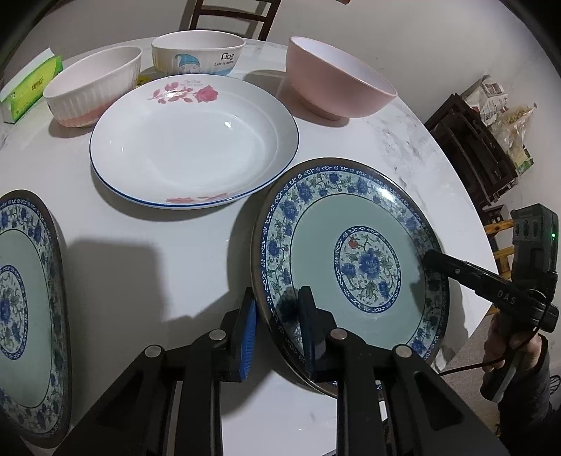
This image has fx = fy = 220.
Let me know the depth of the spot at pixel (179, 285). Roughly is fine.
About 0.12 m
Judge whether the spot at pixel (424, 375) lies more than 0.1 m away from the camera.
No
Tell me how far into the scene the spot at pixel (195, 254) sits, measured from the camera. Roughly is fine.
About 0.13 m
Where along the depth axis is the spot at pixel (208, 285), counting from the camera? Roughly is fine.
About 0.12 m
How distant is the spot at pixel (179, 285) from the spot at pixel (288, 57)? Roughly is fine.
About 0.26 m
